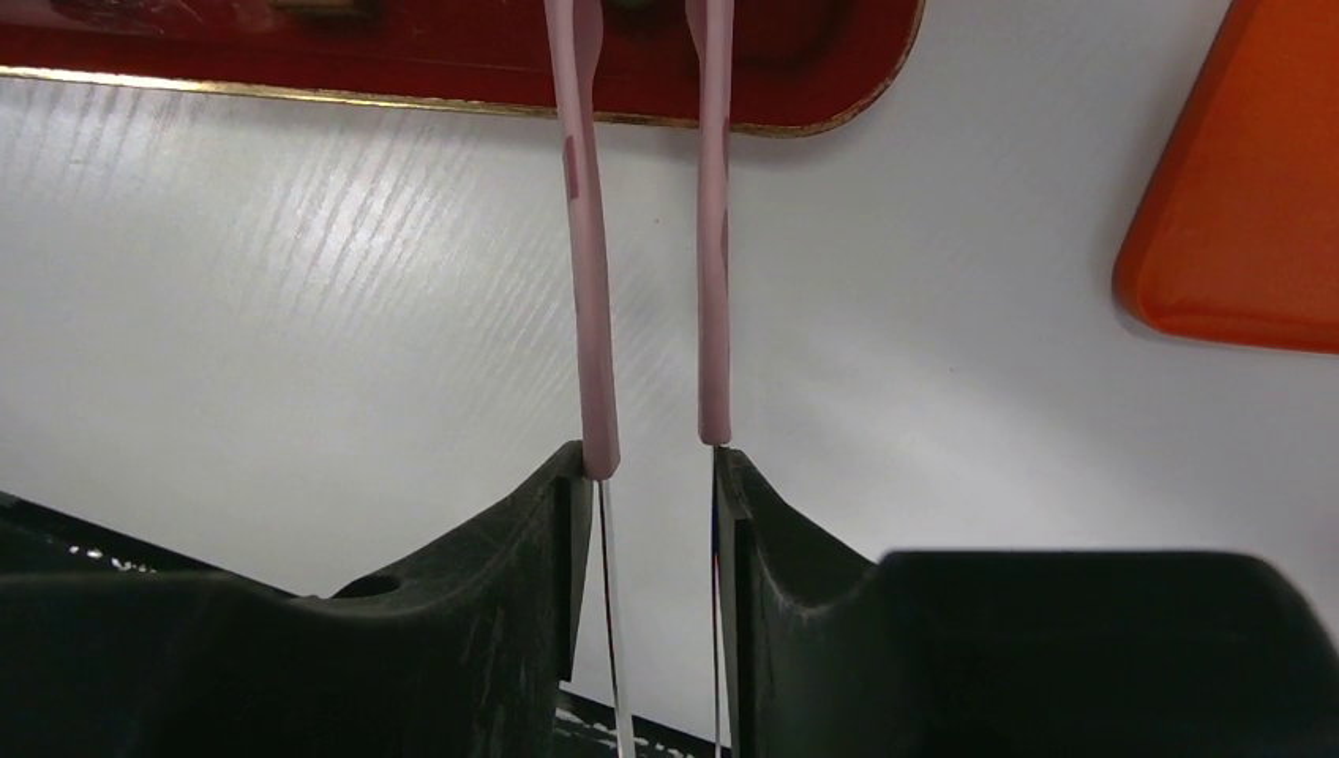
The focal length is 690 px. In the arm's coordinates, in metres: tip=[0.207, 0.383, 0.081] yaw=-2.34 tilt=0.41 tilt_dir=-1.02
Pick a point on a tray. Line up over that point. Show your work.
Tray: at (430, 54)
Going straight down, the gripper lands at: (640, 329)
Error right in the picture ≈ -0.050 m
Error up in the picture ≈ 0.079 m
Picture right, in the arm's axes = (cos(yaw), sin(yaw)) = (cos(-2.34), sin(-2.34)) = (-0.696, -0.718)
Picture up, in the arm's axes = (-sin(yaw), cos(yaw)) = (0.718, -0.696)
Move = error right × picture right + error up × picture up = -0.050 × (-0.696, -0.718) + 0.079 × (0.718, -0.696) = (0.092, -0.019) m
New position = tip + move = (0.207, 0.383) + (0.092, -0.019) = (0.299, 0.364) m
Length of the move = √(0.092² + (-0.019)²) = 0.094 m
Lined up already (within 0.02 m)? 0.094 ≥ 0.02, so no
